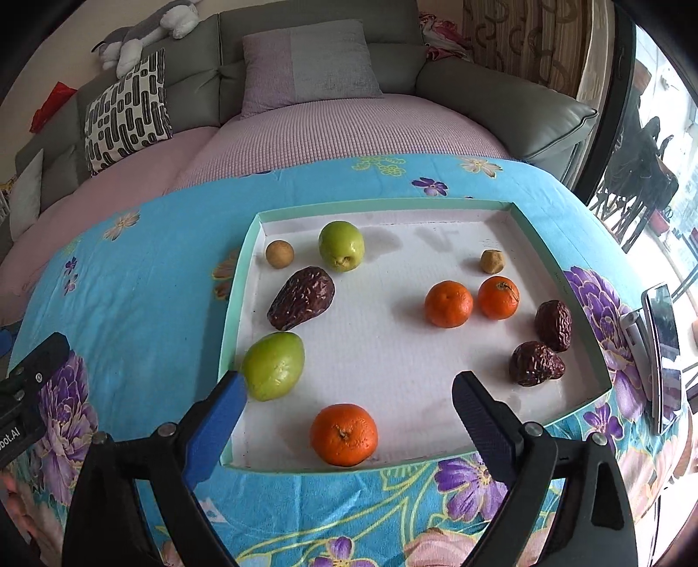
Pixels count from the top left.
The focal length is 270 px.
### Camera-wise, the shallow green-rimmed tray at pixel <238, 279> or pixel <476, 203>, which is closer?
shallow green-rimmed tray at pixel <238, 279>

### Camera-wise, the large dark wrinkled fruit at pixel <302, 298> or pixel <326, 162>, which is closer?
large dark wrinkled fruit at pixel <302, 298>

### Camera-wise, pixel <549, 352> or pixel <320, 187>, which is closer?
pixel <549, 352>

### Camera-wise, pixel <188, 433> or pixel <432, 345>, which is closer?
pixel <188, 433>

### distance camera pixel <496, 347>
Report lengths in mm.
188

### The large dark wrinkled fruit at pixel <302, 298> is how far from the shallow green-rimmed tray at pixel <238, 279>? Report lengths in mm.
62

